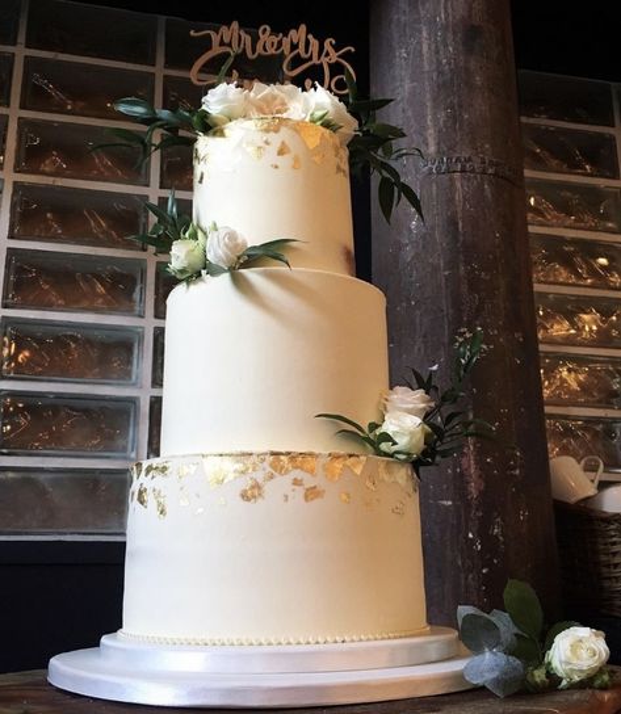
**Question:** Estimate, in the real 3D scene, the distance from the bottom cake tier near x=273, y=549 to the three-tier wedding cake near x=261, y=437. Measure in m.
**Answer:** 0.10 metres.

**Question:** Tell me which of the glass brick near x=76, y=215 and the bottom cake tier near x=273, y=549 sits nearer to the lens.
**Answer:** The bottom cake tier.

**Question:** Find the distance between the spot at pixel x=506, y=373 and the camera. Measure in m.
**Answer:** 1.45 metres.

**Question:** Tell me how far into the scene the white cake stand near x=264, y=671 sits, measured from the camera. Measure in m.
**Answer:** 1.01 metres.

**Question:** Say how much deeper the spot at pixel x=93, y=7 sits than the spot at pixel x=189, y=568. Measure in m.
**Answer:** 0.93 metres.

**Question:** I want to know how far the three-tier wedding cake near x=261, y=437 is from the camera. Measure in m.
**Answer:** 1.11 metres.

